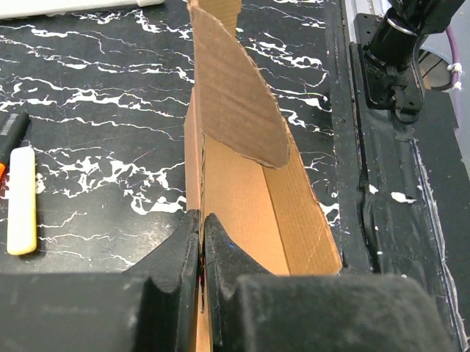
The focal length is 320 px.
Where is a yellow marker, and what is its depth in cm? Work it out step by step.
Location: (21, 193)
Edges: (9, 200), (35, 200)
Size in pixels = 35 − 9 = 26 px
Actual size ≈ 2.4 cm
Depth = focal length × actual size / size in pixels = 320 × 2.4 / 26 = 29.5 cm
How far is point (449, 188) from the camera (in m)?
0.356
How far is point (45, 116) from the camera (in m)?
0.374
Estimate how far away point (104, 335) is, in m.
0.030
